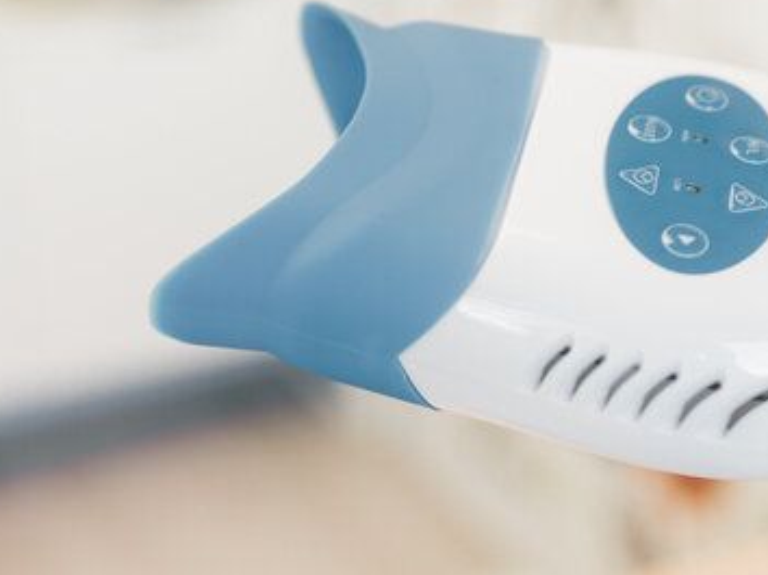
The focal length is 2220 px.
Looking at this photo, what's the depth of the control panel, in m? around 0.486 meters
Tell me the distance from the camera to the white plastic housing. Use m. around 0.471 meters
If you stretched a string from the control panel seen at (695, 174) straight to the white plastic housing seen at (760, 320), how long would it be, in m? around 0.036 meters
